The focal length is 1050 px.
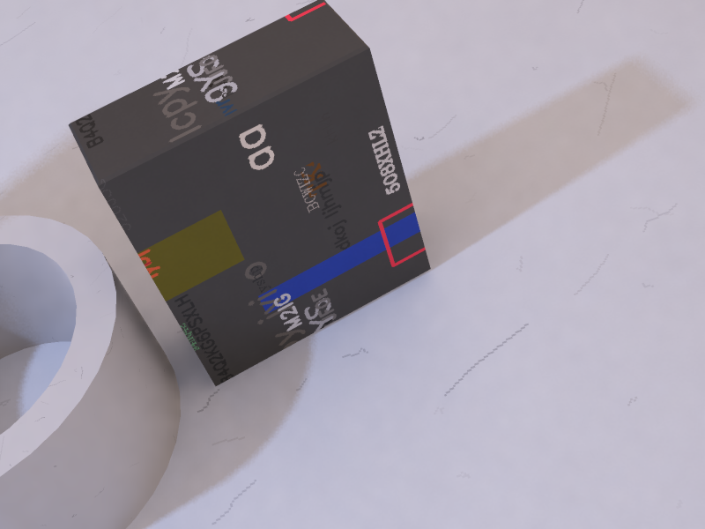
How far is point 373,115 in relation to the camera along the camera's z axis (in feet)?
0.892

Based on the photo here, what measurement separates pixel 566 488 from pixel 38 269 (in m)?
0.162

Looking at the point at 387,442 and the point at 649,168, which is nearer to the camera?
the point at 387,442

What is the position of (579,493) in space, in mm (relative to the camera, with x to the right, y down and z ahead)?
(57, 57, 262)

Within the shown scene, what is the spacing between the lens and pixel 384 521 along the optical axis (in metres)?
0.270

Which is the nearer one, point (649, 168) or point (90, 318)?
point (90, 318)

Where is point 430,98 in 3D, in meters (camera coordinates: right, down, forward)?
(0.028, -0.059, 0.374)

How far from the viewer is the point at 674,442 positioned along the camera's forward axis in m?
0.265

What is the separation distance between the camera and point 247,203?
0.891 feet

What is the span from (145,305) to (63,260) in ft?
0.173

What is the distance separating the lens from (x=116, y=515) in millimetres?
282

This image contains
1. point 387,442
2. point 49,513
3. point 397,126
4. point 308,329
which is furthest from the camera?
point 397,126

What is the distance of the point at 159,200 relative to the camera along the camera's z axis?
0.259m

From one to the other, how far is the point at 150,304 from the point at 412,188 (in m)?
0.094

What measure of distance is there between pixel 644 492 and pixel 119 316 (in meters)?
0.141

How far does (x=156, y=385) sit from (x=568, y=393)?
0.114m

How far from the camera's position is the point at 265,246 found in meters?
0.284

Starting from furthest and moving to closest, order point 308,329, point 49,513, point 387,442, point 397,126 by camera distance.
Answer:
point 397,126
point 308,329
point 387,442
point 49,513

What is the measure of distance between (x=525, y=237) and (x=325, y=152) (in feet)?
0.262

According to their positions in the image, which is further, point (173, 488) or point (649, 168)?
point (649, 168)

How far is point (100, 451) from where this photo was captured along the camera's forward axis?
0.268 m

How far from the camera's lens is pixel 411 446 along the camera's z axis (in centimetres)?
28.2

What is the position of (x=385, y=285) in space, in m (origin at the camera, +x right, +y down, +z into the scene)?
(0.010, 0.006, 0.316)
